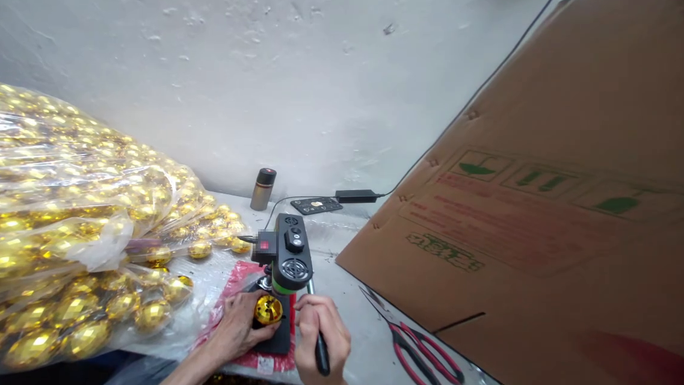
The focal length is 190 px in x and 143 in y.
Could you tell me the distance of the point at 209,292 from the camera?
0.32 m

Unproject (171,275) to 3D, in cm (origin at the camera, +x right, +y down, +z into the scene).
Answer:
(-35.5, 24.6, 31.0)

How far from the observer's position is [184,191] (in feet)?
1.30

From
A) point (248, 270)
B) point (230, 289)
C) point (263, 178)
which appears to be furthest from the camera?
point (263, 178)

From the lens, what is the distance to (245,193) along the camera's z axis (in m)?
0.76

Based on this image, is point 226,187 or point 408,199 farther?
point 226,187

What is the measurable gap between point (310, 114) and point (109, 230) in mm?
642

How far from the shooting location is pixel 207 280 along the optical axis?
13.37 inches

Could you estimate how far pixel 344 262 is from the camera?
0.55 metres

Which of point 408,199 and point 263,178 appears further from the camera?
point 263,178

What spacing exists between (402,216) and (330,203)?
22.6cm

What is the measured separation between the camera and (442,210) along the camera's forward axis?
1.388ft

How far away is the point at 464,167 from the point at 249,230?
0.48 meters

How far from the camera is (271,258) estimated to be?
257 millimetres

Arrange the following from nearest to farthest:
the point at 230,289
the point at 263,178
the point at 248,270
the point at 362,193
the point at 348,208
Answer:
the point at 230,289 < the point at 248,270 < the point at 263,178 < the point at 362,193 < the point at 348,208

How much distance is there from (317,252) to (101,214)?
1.786 ft

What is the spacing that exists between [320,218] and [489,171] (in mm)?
331

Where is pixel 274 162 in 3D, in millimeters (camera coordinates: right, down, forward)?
(-248, -155, 698)

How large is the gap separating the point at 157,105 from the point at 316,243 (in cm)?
81.3

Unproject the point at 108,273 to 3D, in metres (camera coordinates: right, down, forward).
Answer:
(-0.417, 0.207, 0.219)

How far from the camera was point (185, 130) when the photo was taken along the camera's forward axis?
1.734 feet

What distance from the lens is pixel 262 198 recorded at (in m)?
0.63

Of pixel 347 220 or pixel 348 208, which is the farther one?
pixel 348 208
